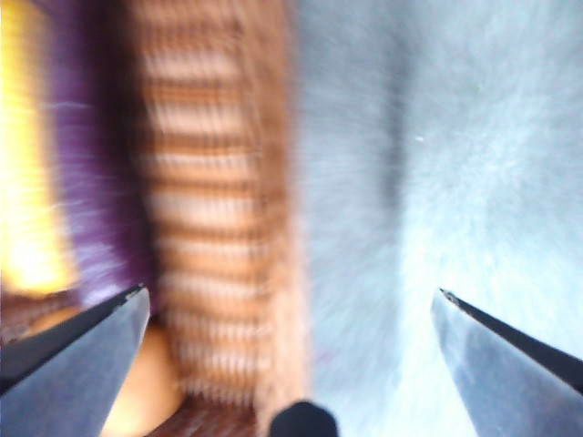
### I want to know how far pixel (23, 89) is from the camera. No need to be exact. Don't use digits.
Sixteen centimetres

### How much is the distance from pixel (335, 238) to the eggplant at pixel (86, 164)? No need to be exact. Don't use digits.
Ten centimetres

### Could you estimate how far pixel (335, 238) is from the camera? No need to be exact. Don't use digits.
Eighteen centimetres

